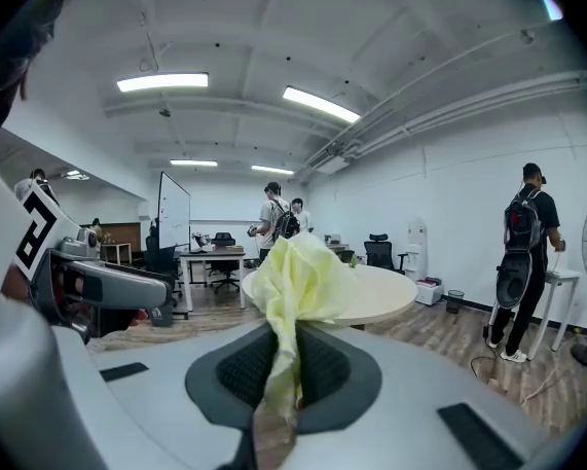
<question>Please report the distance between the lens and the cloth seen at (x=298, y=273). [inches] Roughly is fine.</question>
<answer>4 in.</answer>
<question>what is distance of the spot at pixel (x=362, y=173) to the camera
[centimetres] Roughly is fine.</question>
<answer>381 cm.</answer>
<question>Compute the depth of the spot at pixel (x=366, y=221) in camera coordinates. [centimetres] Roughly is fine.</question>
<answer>369 cm.</answer>
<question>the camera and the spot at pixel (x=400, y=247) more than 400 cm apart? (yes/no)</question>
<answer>No.</answer>
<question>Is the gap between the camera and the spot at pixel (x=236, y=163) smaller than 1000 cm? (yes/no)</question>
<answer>Yes.</answer>
